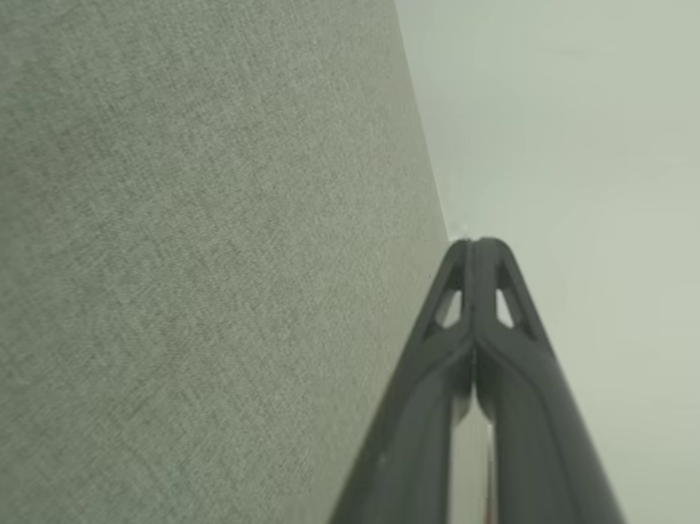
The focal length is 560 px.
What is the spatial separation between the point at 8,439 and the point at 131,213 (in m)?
0.06

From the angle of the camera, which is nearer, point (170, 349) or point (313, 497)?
point (170, 349)

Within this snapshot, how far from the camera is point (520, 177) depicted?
1.964 ft

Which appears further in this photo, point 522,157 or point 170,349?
point 522,157

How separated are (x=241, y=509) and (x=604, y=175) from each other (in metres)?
0.51

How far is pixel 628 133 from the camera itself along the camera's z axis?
0.53 meters

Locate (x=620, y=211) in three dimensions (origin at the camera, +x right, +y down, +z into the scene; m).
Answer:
(0.300, -0.054, 0.580)

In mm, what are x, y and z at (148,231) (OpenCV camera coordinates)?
(-51, -8, 156)

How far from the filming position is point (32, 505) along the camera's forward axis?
0.14m

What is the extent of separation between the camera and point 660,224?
57.2 cm

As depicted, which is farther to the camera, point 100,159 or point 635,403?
point 635,403

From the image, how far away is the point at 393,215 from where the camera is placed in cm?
30.1

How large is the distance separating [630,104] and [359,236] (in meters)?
0.40

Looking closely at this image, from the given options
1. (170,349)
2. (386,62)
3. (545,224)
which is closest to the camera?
(170,349)

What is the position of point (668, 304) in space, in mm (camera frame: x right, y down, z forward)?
(384, 57, 628)

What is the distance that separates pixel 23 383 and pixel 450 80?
50.6 centimetres

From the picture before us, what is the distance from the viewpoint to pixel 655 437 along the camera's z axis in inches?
30.02

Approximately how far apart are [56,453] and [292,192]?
107mm

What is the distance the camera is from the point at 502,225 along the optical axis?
2.103 ft

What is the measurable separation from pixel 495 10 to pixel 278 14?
0.37m

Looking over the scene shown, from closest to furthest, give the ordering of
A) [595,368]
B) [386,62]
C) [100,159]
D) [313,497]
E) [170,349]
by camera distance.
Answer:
[100,159] → [170,349] → [313,497] → [386,62] → [595,368]

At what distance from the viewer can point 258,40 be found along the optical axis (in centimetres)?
19.2

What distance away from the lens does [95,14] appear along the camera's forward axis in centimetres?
13.9
